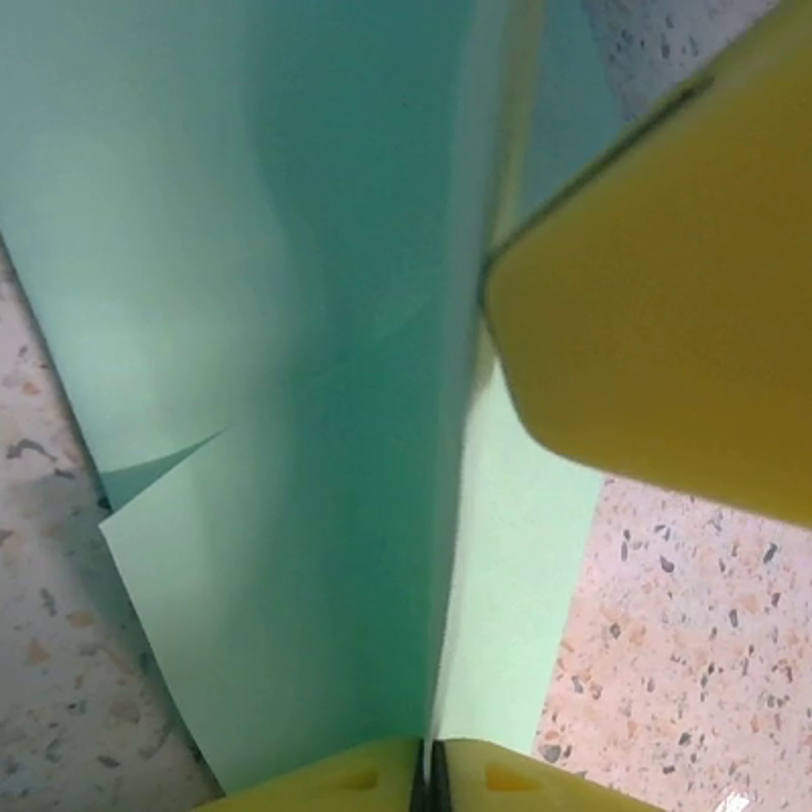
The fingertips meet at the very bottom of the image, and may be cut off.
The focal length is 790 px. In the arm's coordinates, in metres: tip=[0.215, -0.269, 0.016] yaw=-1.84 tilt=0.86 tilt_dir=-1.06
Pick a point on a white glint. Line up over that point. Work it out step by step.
White glint: pixel (735, 802)
Spot straight below the gripper: (396, 763)
Offset right in the picture ≈ 0.077 m
Offset up in the picture ≈ -0.019 m
Picture right, in the arm's axes = (cos(yaw), sin(yaw)) = (cos(-1.84), sin(-1.84)) = (-0.266, -0.964)
Picture up, in the arm's axes = (-sin(yaw), cos(yaw)) = (0.964, -0.266)
Move = offset right * picture right + offset up * picture up = 0.077 * (-0.266, -0.964) + (-0.019) * (0.964, -0.266) = (-0.039, -0.069) m
Target = tip + move = (0.215, -0.269) + (-0.039, -0.069) = (0.176, -0.338) m
Distance to move = sqrt((-0.039)^2 + (-0.069)^2) = 0.079 m
Lined up already (within 0.02 m)? 0.079 >= 0.02, so no
